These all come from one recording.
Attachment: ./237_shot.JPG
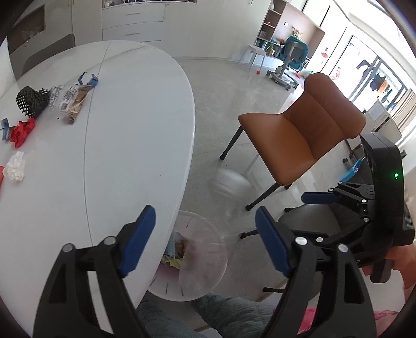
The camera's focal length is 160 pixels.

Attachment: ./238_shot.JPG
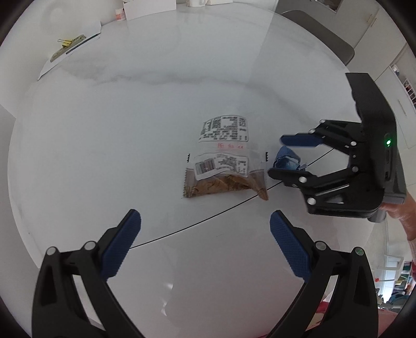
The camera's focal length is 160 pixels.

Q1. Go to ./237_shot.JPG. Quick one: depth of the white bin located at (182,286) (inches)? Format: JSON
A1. {"estimate_in": 15.8}

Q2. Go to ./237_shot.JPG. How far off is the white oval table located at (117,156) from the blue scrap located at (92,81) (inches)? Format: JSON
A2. {"estimate_in": 10.0}

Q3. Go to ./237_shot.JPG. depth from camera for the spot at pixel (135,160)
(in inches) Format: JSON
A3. {"estimate_in": 8.8}

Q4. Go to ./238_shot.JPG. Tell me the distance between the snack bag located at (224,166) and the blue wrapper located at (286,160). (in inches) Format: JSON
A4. {"estimate_in": 3.1}

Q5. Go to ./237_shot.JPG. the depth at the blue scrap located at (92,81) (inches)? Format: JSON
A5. {"estimate_in": 10.9}

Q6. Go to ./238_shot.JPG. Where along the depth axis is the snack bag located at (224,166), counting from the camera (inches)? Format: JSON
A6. {"estimate_in": 6.4}

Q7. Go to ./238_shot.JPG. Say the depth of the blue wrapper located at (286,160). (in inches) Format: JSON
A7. {"estimate_in": 6.8}

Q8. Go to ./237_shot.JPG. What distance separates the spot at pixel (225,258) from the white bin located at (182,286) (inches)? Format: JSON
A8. {"estimate_in": 7.0}

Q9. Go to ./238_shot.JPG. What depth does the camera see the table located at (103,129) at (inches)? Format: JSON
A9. {"estimate_in": 8.1}

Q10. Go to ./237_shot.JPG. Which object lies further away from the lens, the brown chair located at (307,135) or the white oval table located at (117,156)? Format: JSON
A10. {"estimate": "brown chair"}

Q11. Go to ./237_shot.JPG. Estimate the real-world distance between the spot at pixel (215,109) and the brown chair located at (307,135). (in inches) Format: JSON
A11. {"estimate_in": 36.9}

